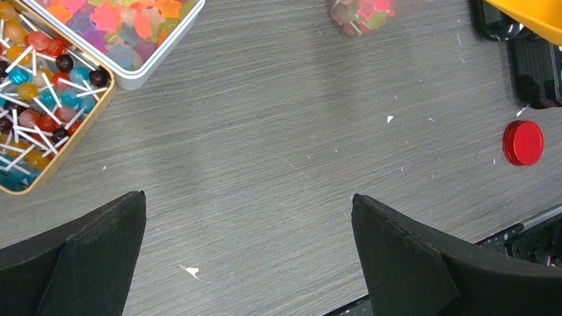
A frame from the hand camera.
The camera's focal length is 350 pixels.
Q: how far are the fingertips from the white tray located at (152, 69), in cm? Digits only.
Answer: 19
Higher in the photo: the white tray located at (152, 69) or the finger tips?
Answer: the white tray located at (152, 69)
